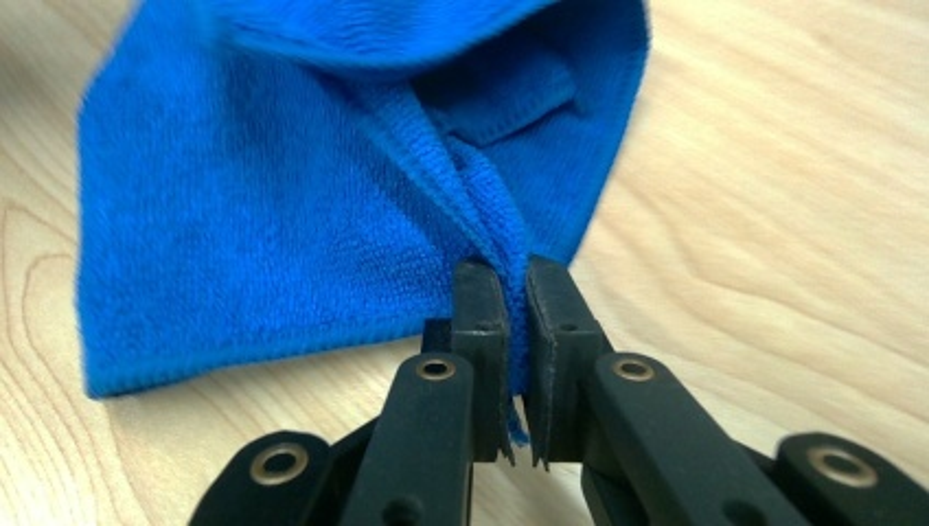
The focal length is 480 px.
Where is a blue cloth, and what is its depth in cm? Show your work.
Position in the image: (334, 145)
Edges: (79, 198), (597, 198)
Size in pixels = 597 - 79 = 518 px
Physical size ~ 13.9 cm
Depth = focal length * physical size / size in pixels = 480 * 13.9 / 518 = 12.9 cm
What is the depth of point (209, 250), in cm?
11.5
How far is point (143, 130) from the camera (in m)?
0.131
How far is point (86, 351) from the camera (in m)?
0.102
